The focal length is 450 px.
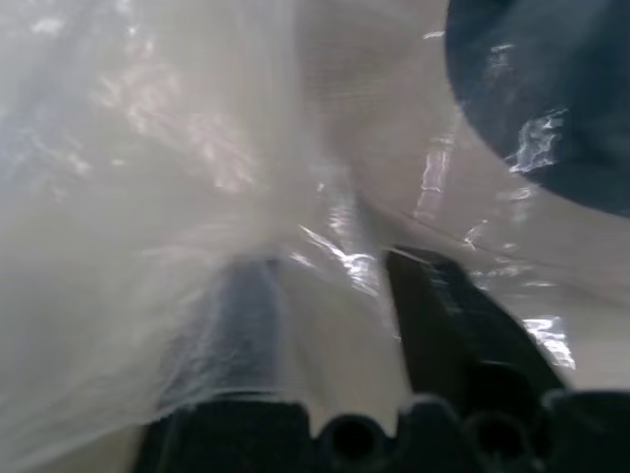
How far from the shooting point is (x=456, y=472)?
0.051m

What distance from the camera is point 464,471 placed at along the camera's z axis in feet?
0.170

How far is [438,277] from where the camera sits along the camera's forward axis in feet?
0.264

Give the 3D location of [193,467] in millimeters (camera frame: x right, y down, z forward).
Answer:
(-14, 26, 51)

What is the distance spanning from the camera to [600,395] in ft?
0.194

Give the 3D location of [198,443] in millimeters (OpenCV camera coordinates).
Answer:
(-14, 25, 54)

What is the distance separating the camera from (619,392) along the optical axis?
61mm

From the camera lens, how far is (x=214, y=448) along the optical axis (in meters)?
0.053

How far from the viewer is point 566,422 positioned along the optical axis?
0.182 ft

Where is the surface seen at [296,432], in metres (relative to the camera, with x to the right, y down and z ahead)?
(-0.002, 0.025, 0.057)

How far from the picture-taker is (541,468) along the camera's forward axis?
0.052 m

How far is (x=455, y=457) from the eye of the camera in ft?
0.175
